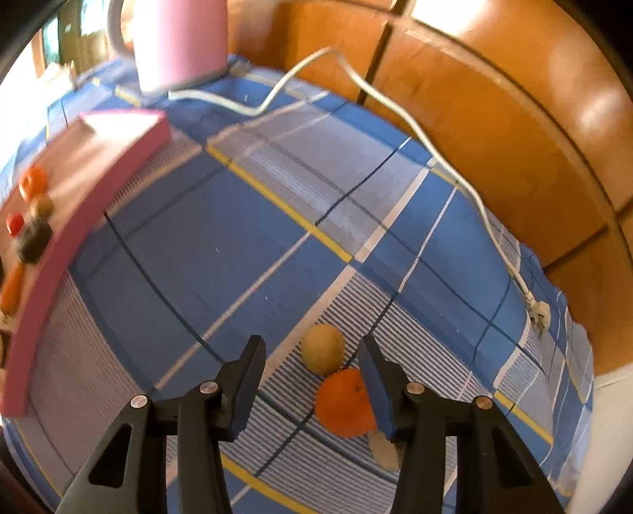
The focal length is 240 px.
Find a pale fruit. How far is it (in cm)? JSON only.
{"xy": [321, 341], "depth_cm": 12.9}
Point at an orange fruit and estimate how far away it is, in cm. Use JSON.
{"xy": [341, 402], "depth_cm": 10.7}
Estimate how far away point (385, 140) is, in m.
0.240
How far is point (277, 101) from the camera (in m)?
0.241
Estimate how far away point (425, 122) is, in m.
0.248
